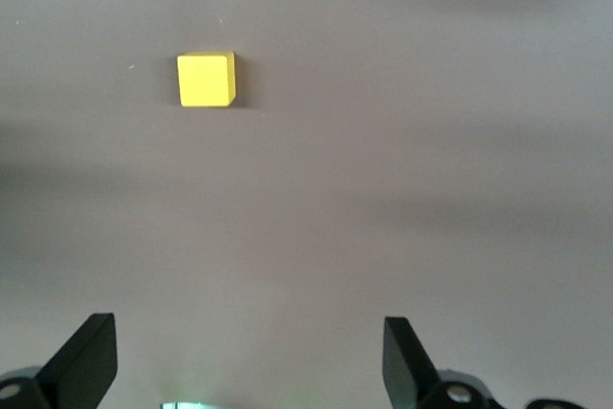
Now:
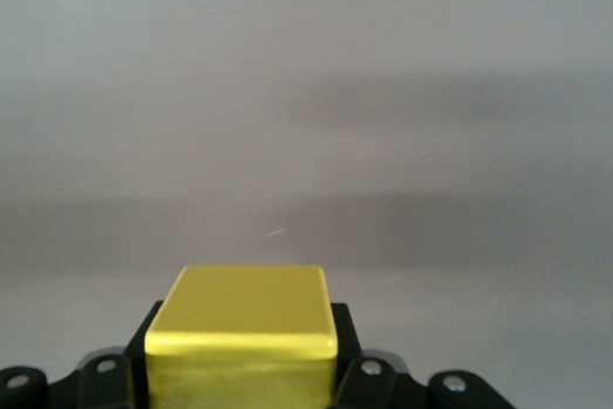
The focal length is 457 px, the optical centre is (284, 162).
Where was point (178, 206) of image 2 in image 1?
[75, 44]
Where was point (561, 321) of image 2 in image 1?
[315, 145]
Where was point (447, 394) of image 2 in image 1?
on the gripper
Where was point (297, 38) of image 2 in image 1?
out of view
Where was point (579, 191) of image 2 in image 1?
[319, 54]
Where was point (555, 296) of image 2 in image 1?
[310, 127]
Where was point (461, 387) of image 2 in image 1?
on the gripper
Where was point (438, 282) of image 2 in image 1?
[235, 110]
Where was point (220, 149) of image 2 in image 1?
[100, 7]
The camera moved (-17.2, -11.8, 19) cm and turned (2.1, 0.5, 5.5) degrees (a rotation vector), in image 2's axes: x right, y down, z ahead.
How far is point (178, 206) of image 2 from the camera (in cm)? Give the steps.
Same point in image 1: (75, 44)
Lens distortion: small
Without the rotation = (75, 44) rotated by (-2.1, -0.5, -5.5) degrees = (62, 82)
Parallax in y = 82 - 206 = -124 px
Pixels from centre = 82 - 162 = -80 px
Depth = (focal length · move down - pixels from centre · move ahead) / parallax = (457 · (-11.8) - (-80) · 19) / (-124) = (-5392.6 - (-1520)) / (-124) = -3872.6 / (-124) = 31.2 cm
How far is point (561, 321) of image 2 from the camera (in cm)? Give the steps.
Same point in image 1: (315, 145)
Lens distortion: small
Without the rotation = (315, 145) rotated by (-2.1, -0.5, -5.5) degrees = (310, 159)
Parallax in x = 310 - 561 = -251 px
Pixels from centre = 310 - 284 = 26 px
Depth = (focal length · move right - pixels from centre · move ahead) / parallax = (457 · (-17.2) - 26 · 19) / (-251) = (-7860.4 - 494) / (-251) = -8354.4 / (-251) = 33.3 cm
